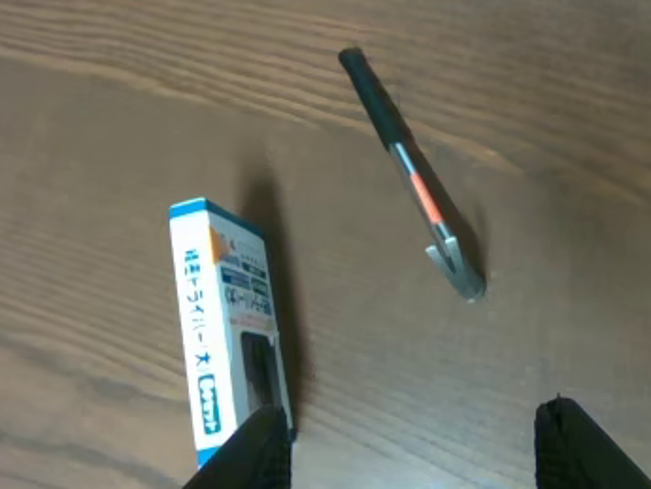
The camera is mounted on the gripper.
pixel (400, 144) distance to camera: 37.9 centimeters.
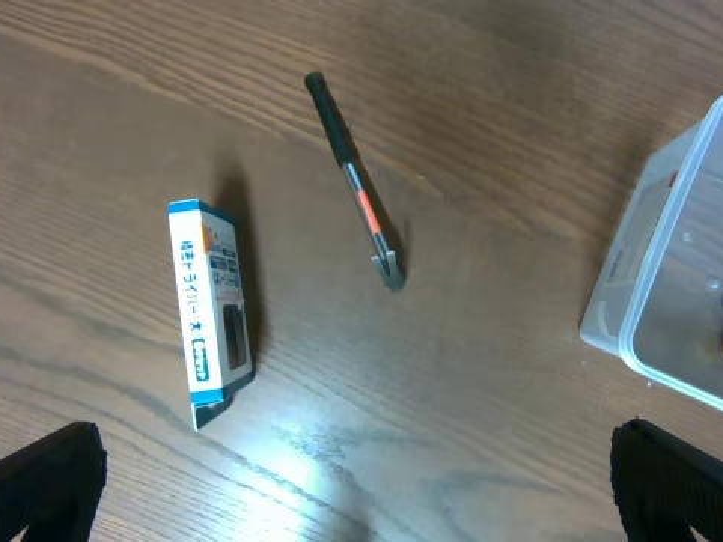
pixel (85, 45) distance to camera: 41.1 centimeters.
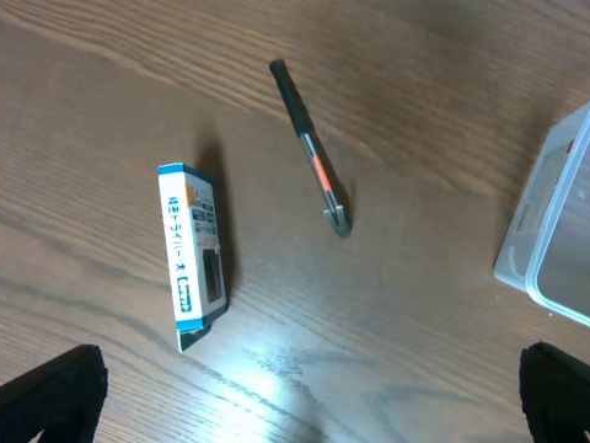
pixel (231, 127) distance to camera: 40.4 centimeters.
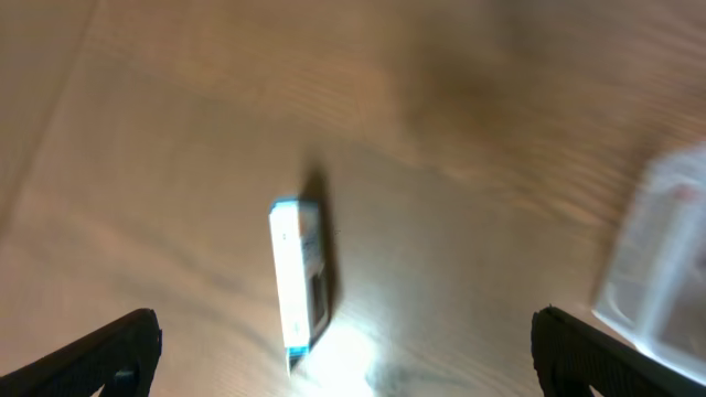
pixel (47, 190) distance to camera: 44.2 centimeters.
